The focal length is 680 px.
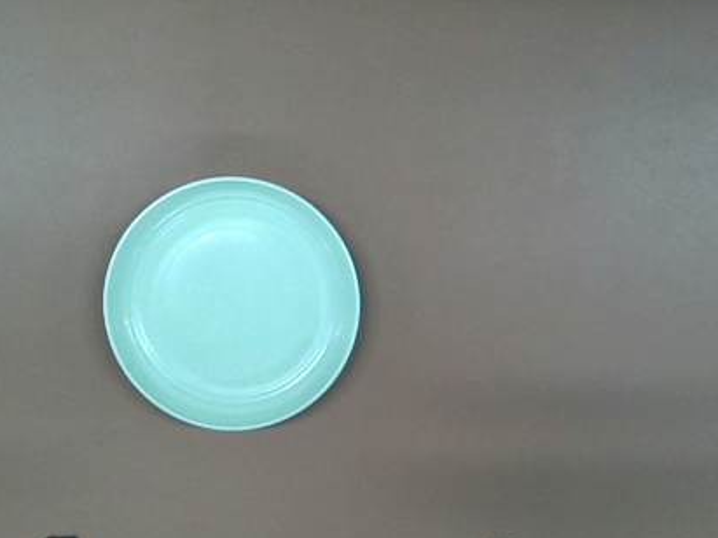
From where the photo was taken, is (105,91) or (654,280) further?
(654,280)

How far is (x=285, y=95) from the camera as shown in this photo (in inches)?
21.40

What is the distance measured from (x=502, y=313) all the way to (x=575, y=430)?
12.0 centimetres

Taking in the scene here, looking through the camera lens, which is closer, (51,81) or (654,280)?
(51,81)

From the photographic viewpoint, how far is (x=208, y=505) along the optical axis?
1.814ft

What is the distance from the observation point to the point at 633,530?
1.901ft

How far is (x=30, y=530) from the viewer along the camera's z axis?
0.544 meters

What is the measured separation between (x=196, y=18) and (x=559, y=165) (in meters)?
0.313

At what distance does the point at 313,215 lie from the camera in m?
0.527

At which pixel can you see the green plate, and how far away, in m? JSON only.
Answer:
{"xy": [231, 303], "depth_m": 0.541}

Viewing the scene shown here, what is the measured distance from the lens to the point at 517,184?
1.840 feet

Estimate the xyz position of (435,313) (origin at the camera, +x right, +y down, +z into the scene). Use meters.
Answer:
(0.063, 0.037, 0.560)

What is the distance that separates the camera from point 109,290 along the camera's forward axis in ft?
1.696

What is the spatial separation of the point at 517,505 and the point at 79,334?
39.4 cm

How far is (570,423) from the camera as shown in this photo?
0.572 meters

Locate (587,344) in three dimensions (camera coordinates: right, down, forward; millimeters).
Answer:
(191, 64, 571)

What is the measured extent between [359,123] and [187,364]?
23.8 cm

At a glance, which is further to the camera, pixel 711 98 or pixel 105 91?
pixel 711 98
